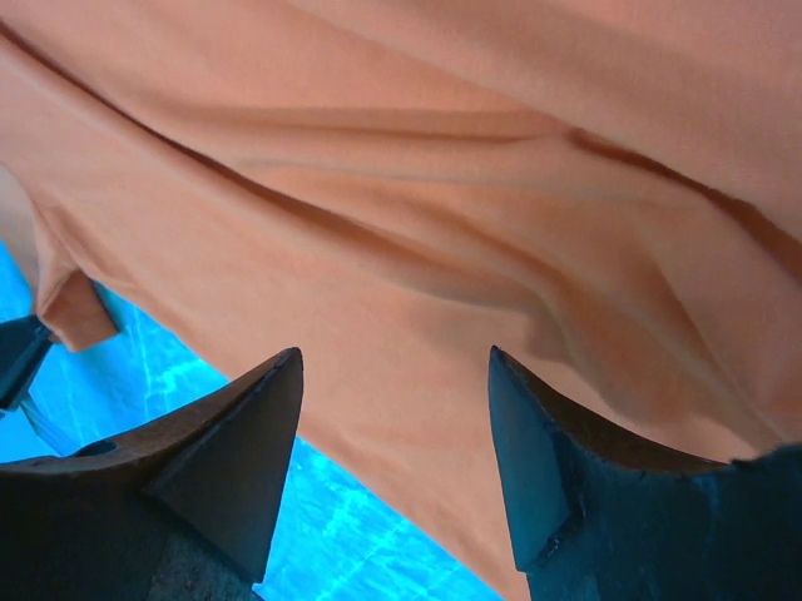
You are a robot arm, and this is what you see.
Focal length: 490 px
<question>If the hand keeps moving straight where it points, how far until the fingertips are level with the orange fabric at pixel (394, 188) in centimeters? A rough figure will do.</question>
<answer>5</answer>
